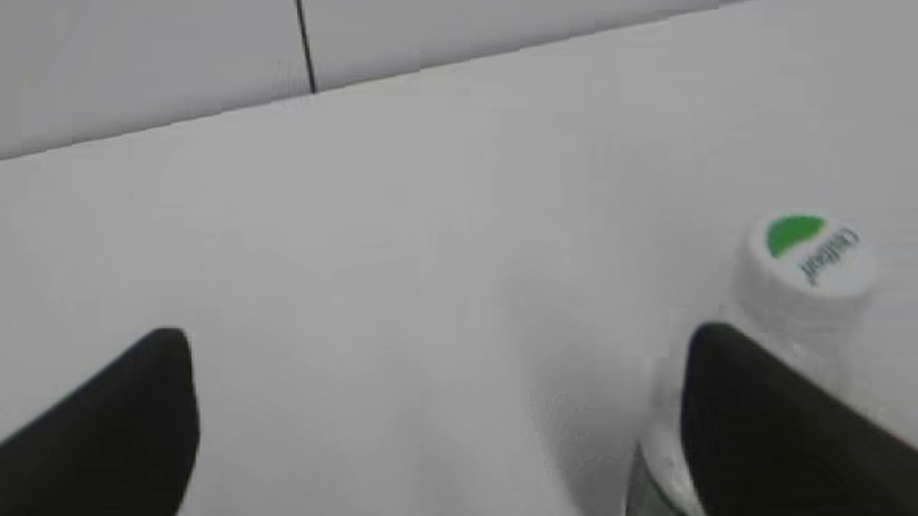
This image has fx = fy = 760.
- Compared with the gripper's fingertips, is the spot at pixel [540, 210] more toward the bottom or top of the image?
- The spot at pixel [540, 210] is nearer the top of the image than the gripper's fingertips.
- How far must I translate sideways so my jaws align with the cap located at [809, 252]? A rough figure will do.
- 10 centimetres right or so.
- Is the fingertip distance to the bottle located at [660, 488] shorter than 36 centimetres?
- Yes.
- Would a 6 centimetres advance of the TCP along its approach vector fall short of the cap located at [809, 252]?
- Yes.
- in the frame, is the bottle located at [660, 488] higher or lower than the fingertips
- The bottle located at [660, 488] is lower in the frame.
